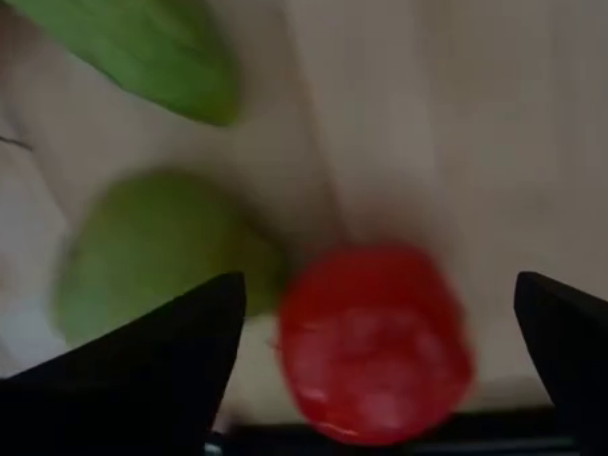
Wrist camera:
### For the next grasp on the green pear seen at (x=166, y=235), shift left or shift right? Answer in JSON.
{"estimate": "left"}

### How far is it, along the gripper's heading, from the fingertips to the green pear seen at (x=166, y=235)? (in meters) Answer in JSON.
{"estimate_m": 0.057}

